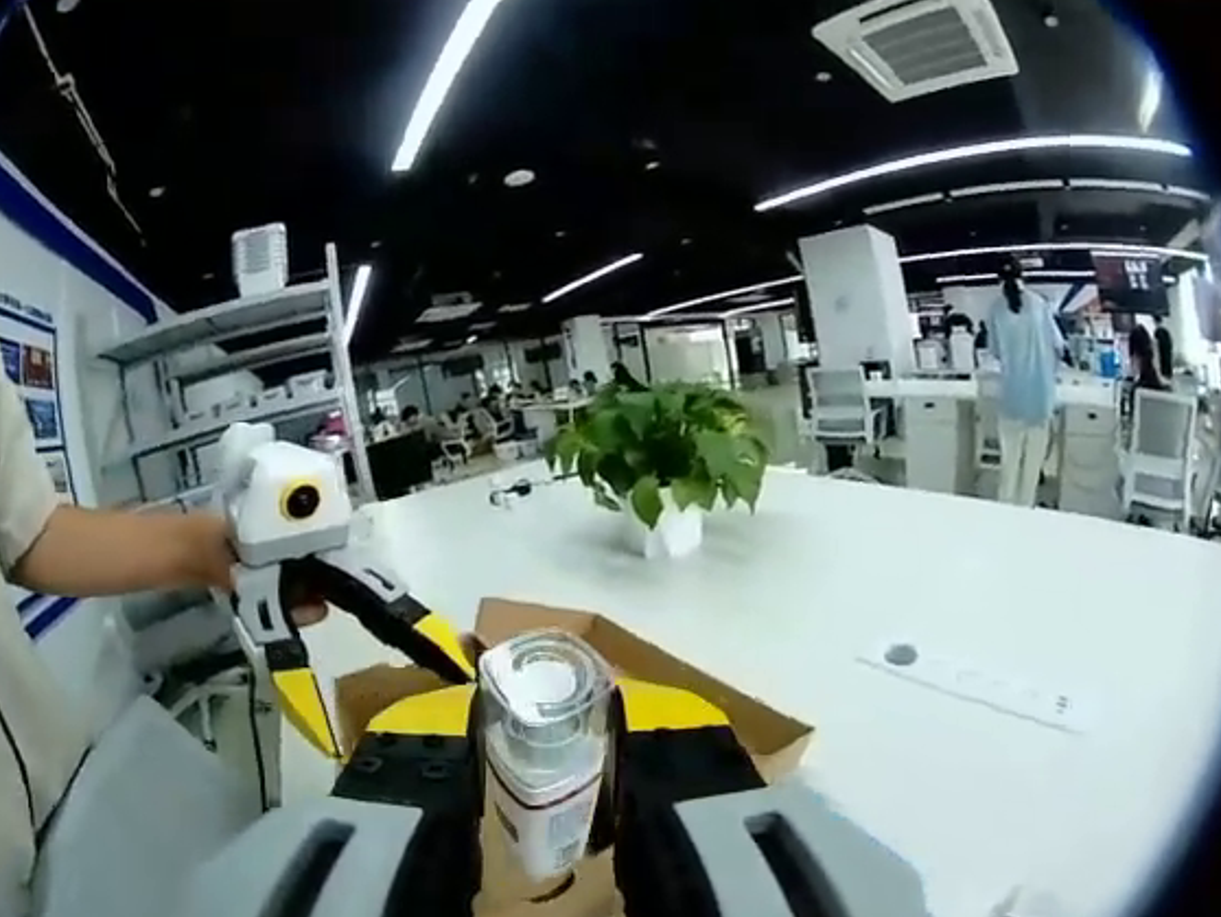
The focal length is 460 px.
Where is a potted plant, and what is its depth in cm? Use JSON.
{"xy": [664, 449], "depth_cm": 66.8}
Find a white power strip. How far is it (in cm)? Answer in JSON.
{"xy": [906, 666], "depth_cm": 33.7}
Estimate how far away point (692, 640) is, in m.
0.506
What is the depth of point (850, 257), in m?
3.870
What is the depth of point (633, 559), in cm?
78.0
